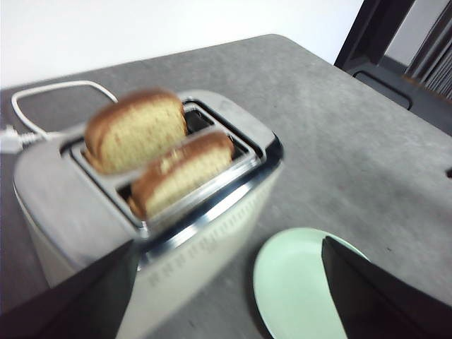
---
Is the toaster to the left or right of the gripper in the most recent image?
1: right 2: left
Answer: 2
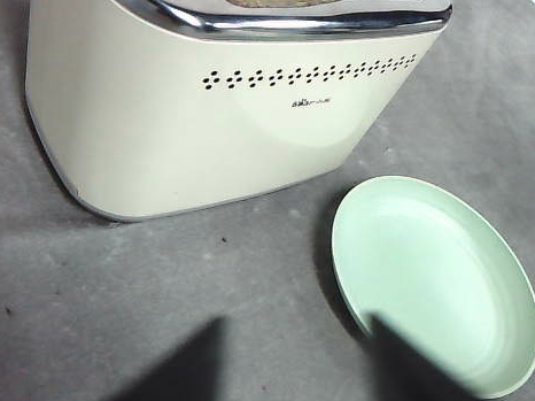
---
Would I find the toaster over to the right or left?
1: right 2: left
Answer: 2
